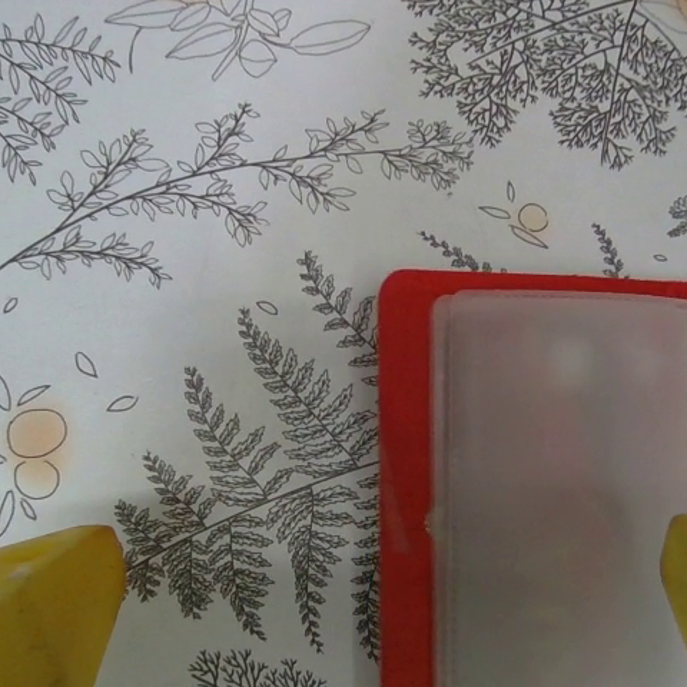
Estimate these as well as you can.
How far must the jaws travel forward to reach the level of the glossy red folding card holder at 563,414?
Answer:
0.032 m.
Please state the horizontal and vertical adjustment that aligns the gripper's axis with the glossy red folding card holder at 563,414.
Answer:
0.037 m right, 0.006 m up.
